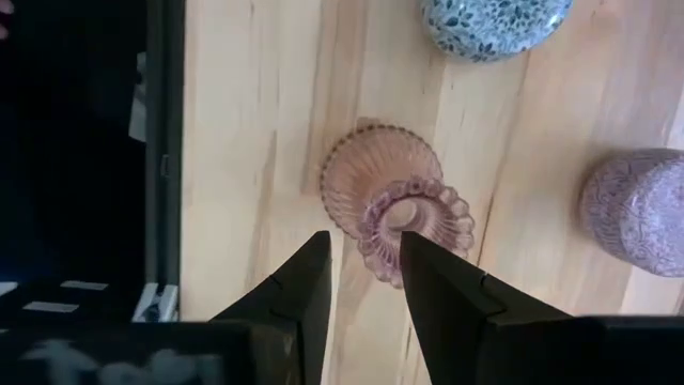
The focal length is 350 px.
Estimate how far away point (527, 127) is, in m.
0.191
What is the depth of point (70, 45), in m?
0.314
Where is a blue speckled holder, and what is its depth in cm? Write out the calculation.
Position in the image: (494, 25)
Edges: (428, 31), (555, 31)
Size in pixels = 555 − 428 = 127 px
Physical size ≈ 5.7 cm
Distance = focal length × physical size ÷ size in pixels = 350 × 5.7 ÷ 127 = 15.7 cm
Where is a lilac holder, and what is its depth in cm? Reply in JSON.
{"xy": [641, 210], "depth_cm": 16.5}
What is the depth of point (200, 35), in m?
0.185
